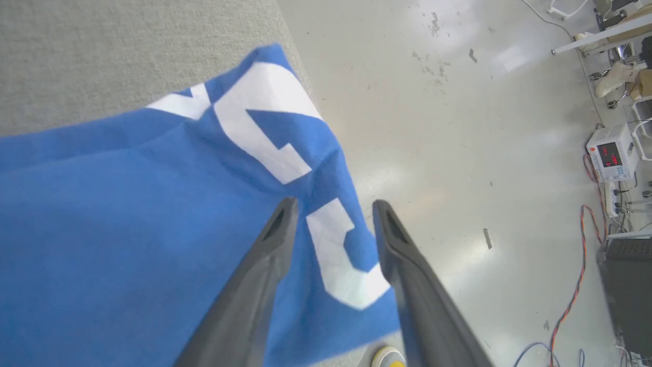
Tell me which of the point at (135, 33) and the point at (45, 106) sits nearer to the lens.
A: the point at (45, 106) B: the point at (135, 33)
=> A
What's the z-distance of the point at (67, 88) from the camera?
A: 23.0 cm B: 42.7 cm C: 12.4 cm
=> C
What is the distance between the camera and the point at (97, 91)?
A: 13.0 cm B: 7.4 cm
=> A
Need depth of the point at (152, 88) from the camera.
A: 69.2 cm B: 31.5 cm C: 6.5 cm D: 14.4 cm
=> D
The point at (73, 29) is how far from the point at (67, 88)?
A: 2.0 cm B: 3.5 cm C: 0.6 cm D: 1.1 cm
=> B
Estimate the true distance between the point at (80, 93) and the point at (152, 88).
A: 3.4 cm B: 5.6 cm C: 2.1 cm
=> A
